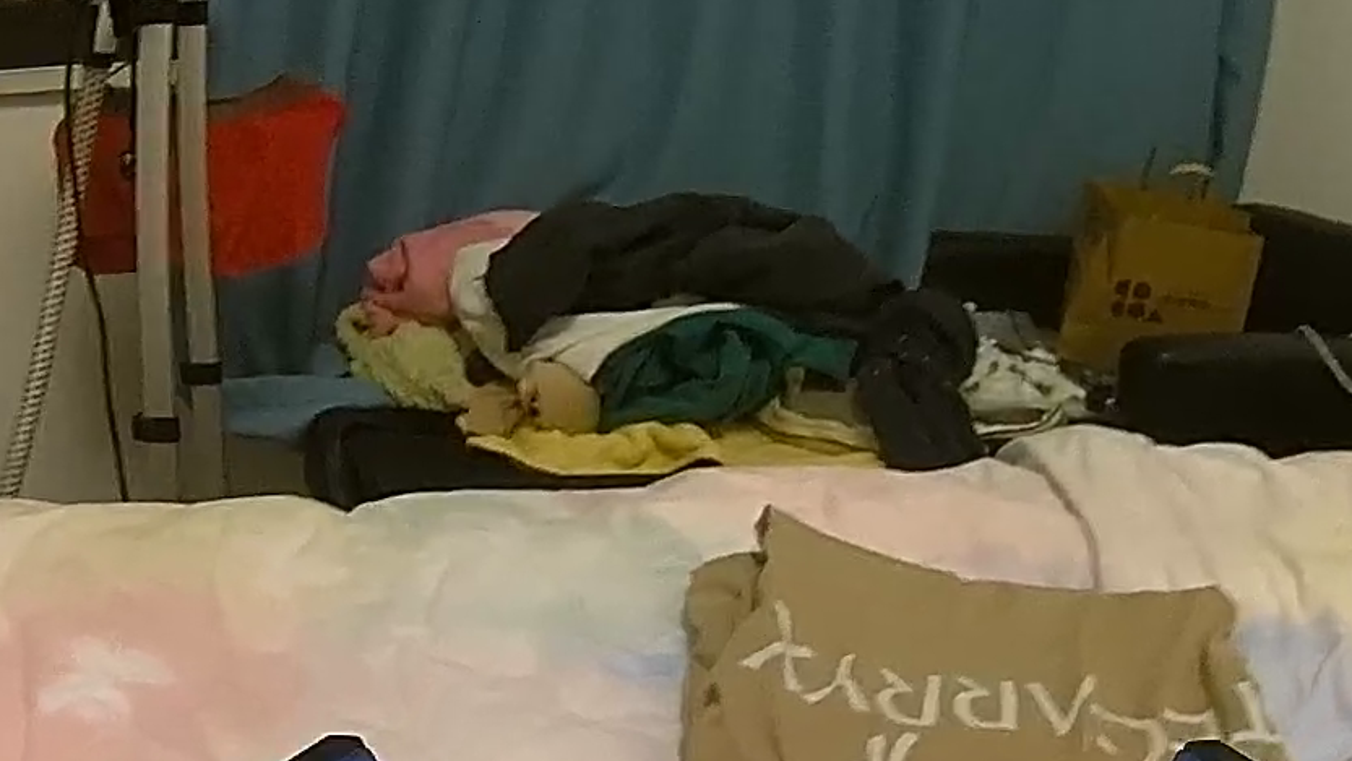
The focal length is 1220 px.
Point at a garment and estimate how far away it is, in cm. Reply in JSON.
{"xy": [716, 364], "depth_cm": 136.6}
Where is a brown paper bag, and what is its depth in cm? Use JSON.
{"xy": [1158, 262], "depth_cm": 186.7}
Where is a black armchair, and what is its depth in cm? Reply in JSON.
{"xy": [1257, 386], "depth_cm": 133.2}
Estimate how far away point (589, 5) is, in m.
1.636
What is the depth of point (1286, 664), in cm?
64.8
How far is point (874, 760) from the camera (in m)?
0.494
